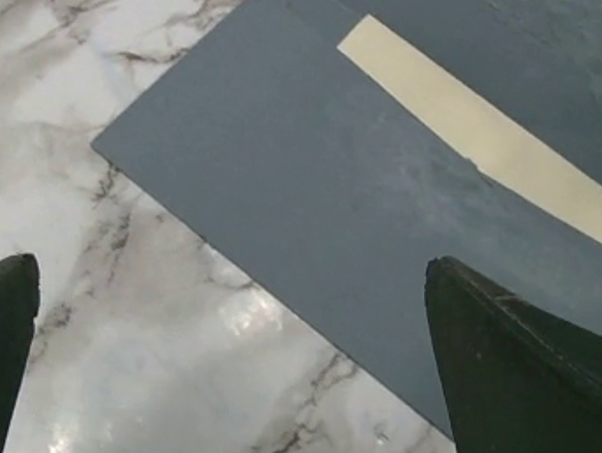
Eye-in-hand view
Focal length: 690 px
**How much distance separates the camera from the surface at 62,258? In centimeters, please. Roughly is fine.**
22 cm

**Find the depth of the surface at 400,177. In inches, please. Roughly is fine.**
10 in

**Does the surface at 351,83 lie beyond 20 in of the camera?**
nope

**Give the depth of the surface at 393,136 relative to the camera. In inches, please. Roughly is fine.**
10 in

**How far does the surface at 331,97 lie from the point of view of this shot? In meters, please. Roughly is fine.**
0.25 m

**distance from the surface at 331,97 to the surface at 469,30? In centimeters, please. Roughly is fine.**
6 cm

